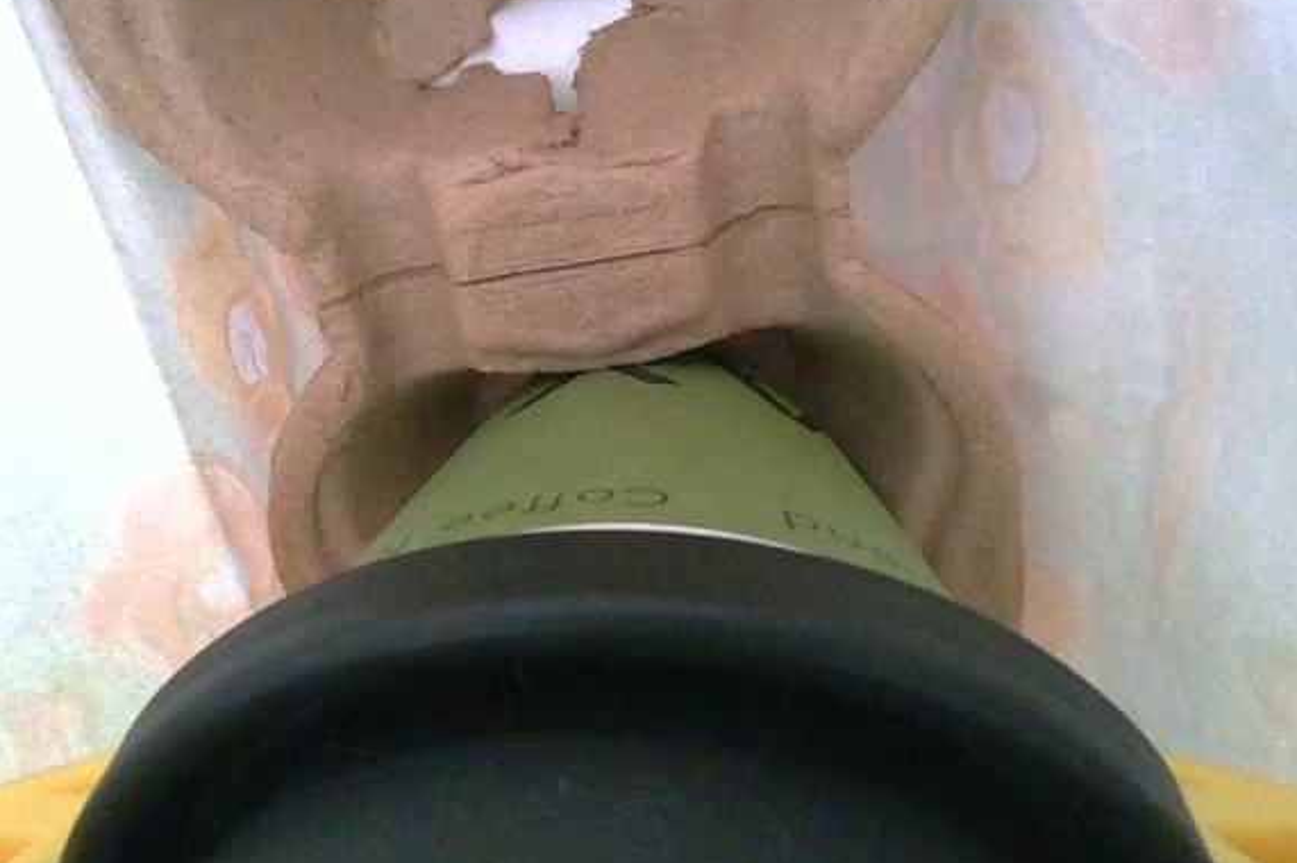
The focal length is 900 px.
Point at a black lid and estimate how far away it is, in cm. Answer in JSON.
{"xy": [605, 757], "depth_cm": 5.0}
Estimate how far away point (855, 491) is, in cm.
9.6
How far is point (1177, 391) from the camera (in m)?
0.157
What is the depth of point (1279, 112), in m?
0.138
